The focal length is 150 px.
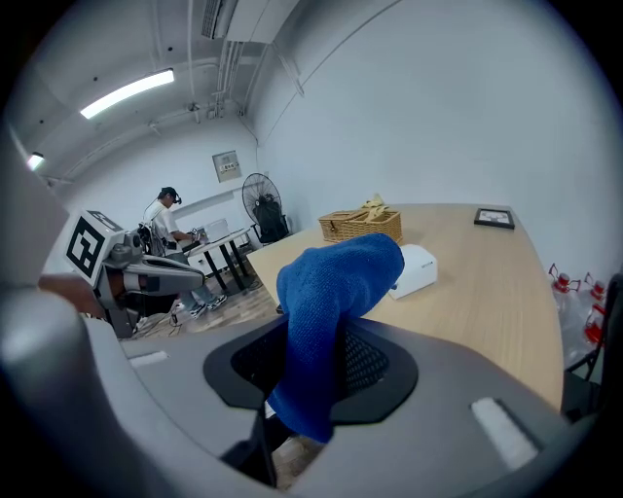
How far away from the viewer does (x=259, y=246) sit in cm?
295.5

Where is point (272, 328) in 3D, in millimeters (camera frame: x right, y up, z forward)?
(-24, -48, 77)

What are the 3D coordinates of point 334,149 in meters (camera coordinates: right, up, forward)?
(0.199, 0.902, 1.221)

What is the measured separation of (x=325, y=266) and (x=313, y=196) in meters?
1.832

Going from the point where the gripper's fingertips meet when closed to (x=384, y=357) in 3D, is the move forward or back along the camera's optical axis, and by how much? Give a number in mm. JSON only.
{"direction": "back", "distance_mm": 56}

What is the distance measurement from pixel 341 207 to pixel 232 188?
237.4cm

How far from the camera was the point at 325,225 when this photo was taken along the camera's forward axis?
0.582m

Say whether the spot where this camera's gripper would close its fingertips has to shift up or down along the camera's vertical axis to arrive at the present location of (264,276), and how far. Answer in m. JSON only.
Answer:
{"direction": "down", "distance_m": 0.048}

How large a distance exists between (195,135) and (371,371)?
374.7 cm

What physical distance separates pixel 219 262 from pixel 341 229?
284.0cm

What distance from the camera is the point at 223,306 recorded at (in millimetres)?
1592

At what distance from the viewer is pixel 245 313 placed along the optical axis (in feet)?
4.602

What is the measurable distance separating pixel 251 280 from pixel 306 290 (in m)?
2.227

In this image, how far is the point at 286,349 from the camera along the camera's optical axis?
82mm

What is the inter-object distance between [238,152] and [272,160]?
3.098ft

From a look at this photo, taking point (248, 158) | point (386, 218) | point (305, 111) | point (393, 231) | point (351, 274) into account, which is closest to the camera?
point (351, 274)

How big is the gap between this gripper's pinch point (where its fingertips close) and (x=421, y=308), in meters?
0.207

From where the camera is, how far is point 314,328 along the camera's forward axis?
0.080 metres

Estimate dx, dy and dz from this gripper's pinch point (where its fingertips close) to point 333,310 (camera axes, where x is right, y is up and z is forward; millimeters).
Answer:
(20, 13, -21)

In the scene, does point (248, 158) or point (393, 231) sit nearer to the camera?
point (393, 231)

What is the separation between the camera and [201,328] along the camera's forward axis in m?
1.286

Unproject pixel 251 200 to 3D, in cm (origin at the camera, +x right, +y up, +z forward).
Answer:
(-91.4, 67.1, 204.6)

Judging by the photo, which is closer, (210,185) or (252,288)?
(252,288)

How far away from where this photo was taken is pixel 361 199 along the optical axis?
123.2 centimetres

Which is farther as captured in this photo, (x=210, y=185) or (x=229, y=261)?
(x=210, y=185)

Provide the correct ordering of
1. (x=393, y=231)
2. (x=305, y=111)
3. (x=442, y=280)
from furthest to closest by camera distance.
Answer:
(x=305, y=111) > (x=393, y=231) > (x=442, y=280)

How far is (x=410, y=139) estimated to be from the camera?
68.4 centimetres
